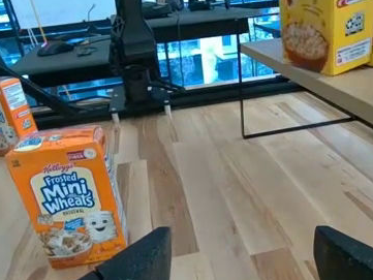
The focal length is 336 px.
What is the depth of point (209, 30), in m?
1.04
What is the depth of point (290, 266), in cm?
29.9
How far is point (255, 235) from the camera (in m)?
0.34
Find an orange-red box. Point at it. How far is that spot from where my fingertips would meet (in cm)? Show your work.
Where the fingertips would meet: at (248, 239), depth ≈ 10.9 cm
Orange-red box: at (69, 207), depth ≈ 29.1 cm
Ahead = object depth - fingertip depth = 29.1 - 10.9 = 18.2 cm
Right of the fingertips ≈ -13.8 cm
Down from the fingertips ≈ 0.3 cm
Total distance = sqrt(ahead^2 + right^2 + down^2) = sqrt(18.2^2 + (-13.8)^2 + 0.3^2) = 22.8 cm
